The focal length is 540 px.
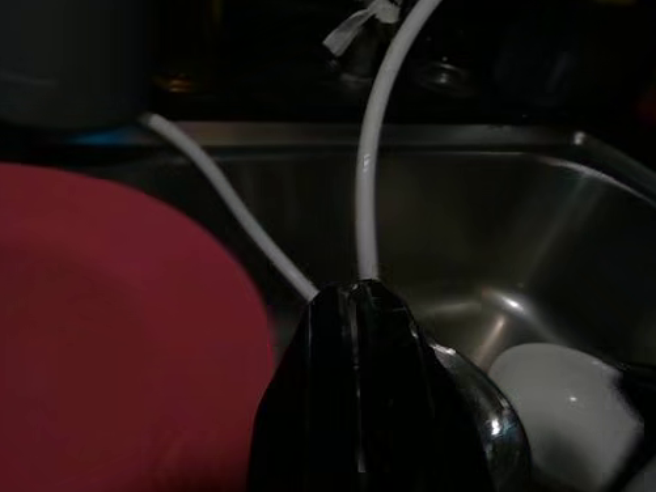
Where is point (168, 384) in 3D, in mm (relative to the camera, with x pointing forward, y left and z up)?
(171, 52, -45)

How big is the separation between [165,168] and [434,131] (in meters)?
0.23

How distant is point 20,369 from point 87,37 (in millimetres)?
176

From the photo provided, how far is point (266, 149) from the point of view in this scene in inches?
14.92

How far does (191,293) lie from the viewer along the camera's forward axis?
19.2 cm

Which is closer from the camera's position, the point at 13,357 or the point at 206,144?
the point at 13,357

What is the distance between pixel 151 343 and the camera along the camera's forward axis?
0.604 ft

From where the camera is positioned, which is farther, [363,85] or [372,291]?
[363,85]

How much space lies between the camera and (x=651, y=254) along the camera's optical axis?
46.9cm

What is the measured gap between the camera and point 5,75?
262mm

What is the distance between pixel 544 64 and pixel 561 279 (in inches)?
8.20

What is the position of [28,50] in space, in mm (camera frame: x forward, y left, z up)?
(257, 148, 97)

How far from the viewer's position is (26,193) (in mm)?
218

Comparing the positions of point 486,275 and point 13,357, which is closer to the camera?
point 13,357

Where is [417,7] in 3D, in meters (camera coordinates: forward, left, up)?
(0.313, -0.053, 0.142)

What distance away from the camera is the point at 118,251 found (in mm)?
209

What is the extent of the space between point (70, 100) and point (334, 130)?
0.19 m

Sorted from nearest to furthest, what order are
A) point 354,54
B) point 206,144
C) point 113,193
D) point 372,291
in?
point 372,291 → point 113,193 → point 206,144 → point 354,54

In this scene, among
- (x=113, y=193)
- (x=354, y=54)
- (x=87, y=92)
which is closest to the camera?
(x=113, y=193)

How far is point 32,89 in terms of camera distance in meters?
0.27

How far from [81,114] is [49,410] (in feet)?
0.60

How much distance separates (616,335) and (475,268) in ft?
0.46

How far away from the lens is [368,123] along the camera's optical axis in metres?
0.30
